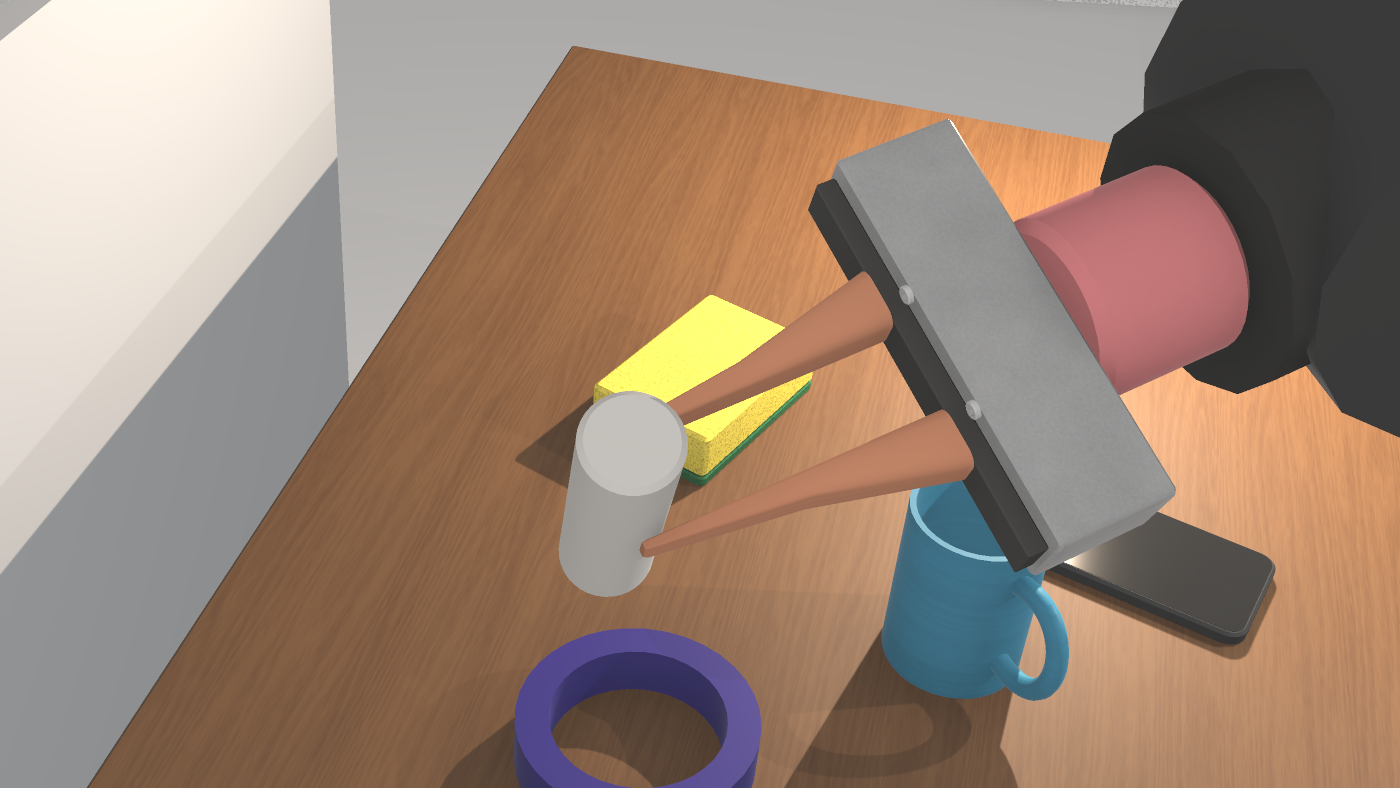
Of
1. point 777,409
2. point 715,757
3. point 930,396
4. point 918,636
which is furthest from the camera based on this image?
point 777,409

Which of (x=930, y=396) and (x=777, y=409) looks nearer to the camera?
(x=930, y=396)

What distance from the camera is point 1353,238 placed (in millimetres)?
423

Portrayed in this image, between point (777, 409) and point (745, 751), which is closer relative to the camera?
point (745, 751)

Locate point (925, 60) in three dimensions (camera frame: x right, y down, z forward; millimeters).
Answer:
(435, -644, 3389)

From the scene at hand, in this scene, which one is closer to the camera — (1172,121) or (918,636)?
(1172,121)

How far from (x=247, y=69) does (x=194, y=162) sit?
90 millimetres

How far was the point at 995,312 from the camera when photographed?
1.434 feet

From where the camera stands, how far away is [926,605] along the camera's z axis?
77.5 centimetres

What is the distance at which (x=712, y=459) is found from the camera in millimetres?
897

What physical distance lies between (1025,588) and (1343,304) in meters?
0.34

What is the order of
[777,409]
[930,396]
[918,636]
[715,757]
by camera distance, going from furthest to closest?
[777,409] → [918,636] → [715,757] → [930,396]

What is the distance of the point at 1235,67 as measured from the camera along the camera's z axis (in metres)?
0.47

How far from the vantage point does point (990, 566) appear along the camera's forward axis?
0.75m

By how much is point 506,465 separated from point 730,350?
0.448 feet

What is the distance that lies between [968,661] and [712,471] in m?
0.18

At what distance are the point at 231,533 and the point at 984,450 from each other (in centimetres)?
100.9

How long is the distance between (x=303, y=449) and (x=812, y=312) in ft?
3.55

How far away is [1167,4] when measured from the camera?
3673mm

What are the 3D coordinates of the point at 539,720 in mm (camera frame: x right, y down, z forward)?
(-67, 137, 738)

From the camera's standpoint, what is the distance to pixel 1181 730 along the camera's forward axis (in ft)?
2.61

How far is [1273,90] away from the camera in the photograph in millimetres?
450

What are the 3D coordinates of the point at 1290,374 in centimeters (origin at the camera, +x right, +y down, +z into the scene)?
(34.4, -1.1, 102.4)
